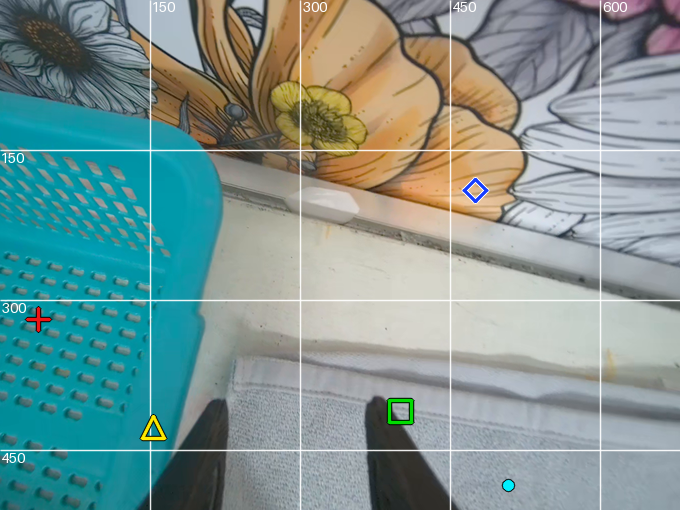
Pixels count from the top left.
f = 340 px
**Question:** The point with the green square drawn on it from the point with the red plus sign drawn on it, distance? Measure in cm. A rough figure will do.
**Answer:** 22 centimetres.

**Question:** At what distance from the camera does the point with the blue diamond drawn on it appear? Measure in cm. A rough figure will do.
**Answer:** 23 centimetres.

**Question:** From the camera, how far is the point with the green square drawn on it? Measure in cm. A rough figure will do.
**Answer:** 21 centimetres.

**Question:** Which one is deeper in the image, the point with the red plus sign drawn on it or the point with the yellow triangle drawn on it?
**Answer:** The point with the red plus sign drawn on it.

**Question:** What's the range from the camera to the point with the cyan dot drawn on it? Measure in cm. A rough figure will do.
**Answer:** 20 centimetres.

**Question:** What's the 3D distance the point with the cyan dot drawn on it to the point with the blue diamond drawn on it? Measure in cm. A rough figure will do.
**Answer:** 16 centimetres.

